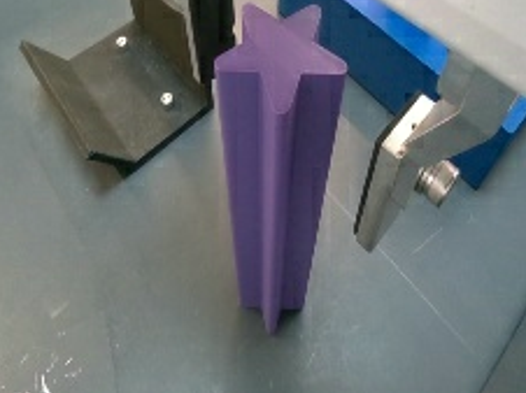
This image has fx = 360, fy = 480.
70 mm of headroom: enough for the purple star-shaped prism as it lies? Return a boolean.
false

